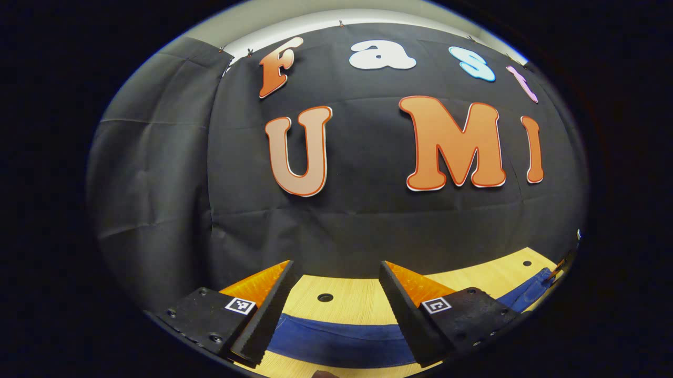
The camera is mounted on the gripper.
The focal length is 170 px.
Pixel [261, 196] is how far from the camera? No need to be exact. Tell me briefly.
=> From the lens, pixel [261, 196] is about 58cm away.
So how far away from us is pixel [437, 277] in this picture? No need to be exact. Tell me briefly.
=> Looking through the camera, pixel [437, 277] is about 53cm away.
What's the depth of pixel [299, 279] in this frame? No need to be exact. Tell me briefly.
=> Along the camera's viewing axis, pixel [299, 279] is 62cm out.
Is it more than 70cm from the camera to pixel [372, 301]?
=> no
